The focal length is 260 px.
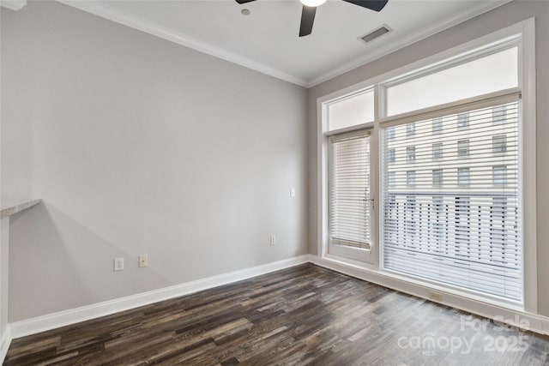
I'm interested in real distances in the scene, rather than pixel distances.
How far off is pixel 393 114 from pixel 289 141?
147cm

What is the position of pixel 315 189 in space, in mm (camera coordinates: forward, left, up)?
(4078, -642, -108)

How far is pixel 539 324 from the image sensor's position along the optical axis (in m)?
2.09

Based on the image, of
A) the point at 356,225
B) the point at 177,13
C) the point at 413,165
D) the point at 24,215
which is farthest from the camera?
the point at 356,225

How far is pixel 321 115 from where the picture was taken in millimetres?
4004

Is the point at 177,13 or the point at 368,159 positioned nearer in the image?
the point at 177,13

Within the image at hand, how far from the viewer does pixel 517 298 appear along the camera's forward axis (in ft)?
7.48

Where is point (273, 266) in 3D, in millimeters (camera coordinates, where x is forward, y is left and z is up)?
(3684, 18, -1183)

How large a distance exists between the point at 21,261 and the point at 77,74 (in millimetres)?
1655

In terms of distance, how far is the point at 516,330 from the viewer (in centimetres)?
212

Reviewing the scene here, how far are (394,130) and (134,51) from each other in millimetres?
3030

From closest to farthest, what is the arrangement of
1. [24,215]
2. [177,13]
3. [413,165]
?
[24,215], [177,13], [413,165]

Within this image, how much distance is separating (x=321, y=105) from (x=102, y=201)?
3130mm

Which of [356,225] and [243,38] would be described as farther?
[356,225]

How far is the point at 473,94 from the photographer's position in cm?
256

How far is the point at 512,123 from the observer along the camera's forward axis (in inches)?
92.1

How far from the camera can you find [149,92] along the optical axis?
8.84 feet

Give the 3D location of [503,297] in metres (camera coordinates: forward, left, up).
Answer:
(2.35, -2.08, -1.04)

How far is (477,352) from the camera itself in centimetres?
184

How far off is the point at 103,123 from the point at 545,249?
398 cm

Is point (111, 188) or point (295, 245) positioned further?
point (295, 245)

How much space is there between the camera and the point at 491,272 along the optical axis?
2439 mm

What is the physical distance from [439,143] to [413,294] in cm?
167
